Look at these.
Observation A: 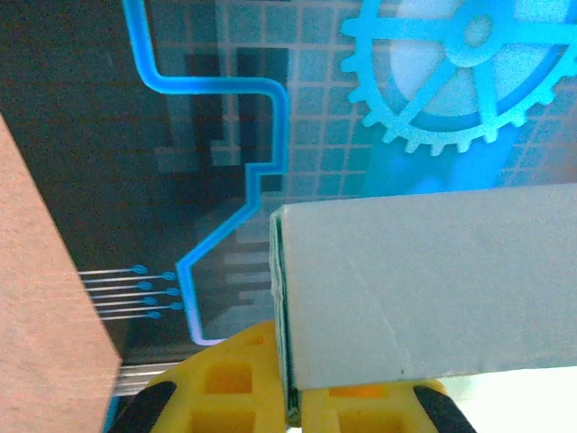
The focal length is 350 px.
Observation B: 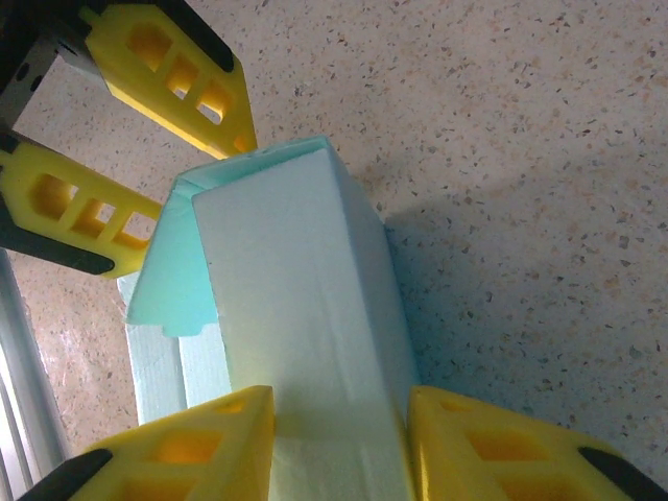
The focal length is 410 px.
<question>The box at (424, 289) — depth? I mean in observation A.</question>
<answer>6.7cm</answer>
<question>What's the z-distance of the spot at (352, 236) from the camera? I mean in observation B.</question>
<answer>9.3cm</answer>
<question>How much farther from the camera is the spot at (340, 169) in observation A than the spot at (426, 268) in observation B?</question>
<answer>27.2cm</answer>
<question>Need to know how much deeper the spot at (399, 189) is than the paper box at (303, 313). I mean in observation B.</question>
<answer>9.7cm</answer>
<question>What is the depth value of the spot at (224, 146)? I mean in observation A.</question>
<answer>41.2cm</answer>
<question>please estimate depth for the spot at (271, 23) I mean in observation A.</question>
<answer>33.7cm</answer>
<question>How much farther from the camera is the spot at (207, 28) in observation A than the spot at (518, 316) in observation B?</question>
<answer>16.8cm</answer>
